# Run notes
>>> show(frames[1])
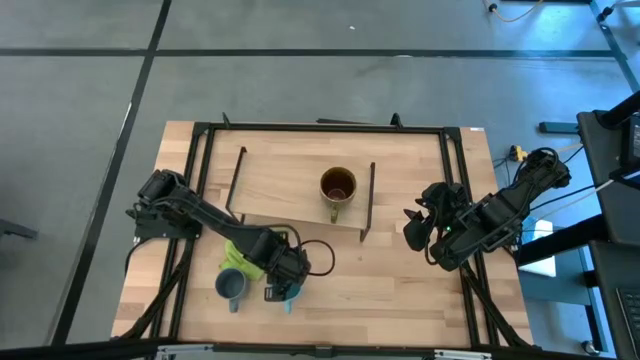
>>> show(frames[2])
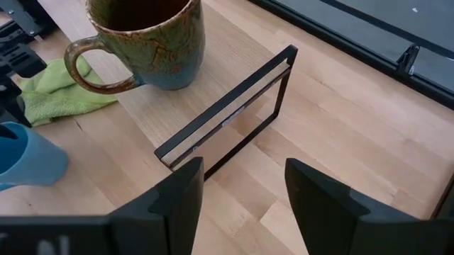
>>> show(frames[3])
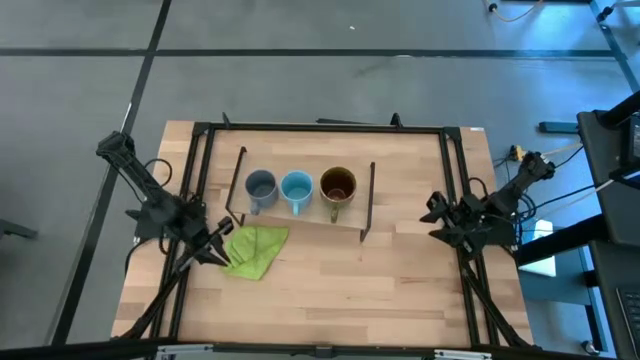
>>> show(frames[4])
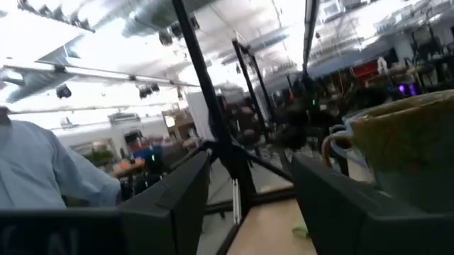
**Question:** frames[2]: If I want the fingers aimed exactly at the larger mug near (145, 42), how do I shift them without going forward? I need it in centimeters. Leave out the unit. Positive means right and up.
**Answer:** (-7.9, +5.5)

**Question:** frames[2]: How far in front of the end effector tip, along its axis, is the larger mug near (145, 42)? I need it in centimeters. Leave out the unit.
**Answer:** 11.0

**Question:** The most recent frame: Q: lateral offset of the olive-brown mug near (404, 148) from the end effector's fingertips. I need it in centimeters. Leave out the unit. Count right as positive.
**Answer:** +16.0

